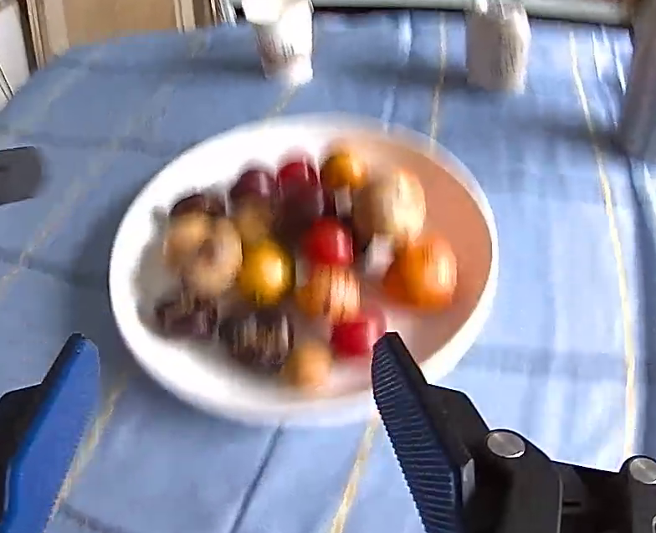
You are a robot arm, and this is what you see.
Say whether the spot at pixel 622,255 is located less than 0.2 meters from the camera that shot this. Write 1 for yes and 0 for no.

0

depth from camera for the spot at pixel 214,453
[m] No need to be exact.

0.28 meters

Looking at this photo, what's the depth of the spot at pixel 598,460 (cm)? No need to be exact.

25 centimeters

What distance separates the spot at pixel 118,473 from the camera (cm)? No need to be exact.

27 centimeters

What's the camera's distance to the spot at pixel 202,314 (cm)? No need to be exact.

31 centimeters

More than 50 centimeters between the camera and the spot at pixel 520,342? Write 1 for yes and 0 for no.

0

